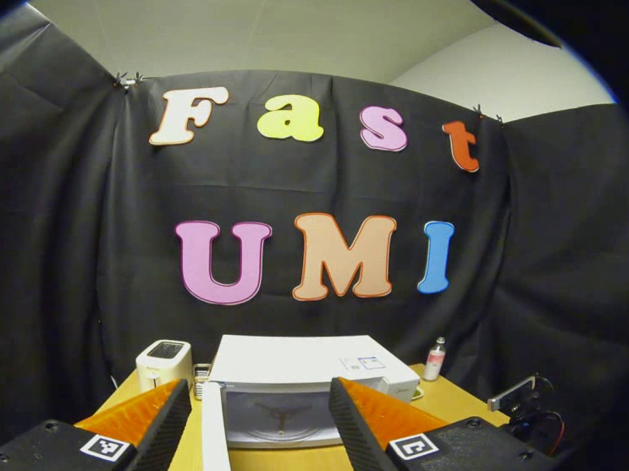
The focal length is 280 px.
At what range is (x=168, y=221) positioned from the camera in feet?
2.634

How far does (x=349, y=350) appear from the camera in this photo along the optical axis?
58.5 centimetres

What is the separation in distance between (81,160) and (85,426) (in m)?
0.966

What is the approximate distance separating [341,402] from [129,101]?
1249mm

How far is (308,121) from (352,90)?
27.2 cm

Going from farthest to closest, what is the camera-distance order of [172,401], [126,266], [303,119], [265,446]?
1. [303,119]
2. [126,266]
3. [265,446]
4. [172,401]

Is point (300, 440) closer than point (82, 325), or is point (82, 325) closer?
point (300, 440)

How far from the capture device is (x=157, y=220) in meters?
0.794

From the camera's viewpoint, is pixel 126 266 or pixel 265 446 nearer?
pixel 265 446

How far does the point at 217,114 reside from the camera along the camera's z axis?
33.97 inches

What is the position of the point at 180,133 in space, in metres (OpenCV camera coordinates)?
(-0.462, -0.442, 0.839)

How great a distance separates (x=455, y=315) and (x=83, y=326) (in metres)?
1.385

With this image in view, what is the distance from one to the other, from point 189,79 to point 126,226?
73.5 centimetres

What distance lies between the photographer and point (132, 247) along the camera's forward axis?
765 mm

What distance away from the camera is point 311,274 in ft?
2.845

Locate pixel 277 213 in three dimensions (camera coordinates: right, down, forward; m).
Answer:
(-0.118, -0.081, 0.865)

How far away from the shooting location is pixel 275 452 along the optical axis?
0.409m

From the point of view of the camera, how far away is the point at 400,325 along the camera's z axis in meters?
0.926

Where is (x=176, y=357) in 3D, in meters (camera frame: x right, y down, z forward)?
(-0.359, 0.371, 0.586)

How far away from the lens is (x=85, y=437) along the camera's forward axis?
0.129 feet

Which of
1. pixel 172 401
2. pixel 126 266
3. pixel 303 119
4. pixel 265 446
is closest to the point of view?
pixel 172 401

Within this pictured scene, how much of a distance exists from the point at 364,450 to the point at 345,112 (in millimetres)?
1067

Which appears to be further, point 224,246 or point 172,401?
point 224,246
